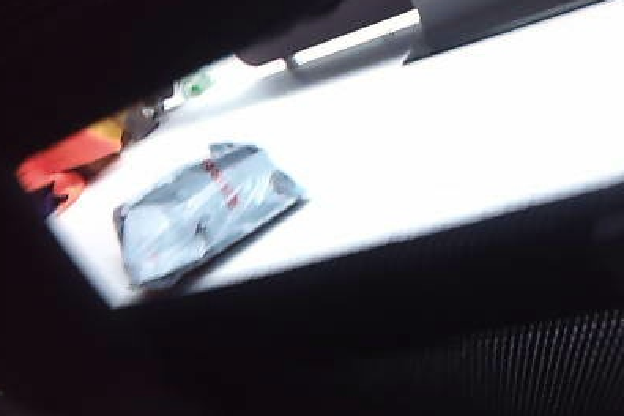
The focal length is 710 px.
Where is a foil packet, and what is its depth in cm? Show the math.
Pixel: (218, 200)
Edges: (124, 261), (271, 164)
Size in pixels = sqrt((271 - 124)^2 + (261 - 164)^2) = 176 px
Actual size: about 20.7 cm
Distance = focal length * actual size / size in pixels = 710 * 20.7 / 176 = 83.5 cm
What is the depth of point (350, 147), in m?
0.890
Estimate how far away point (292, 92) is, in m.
1.206
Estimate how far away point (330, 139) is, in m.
0.944
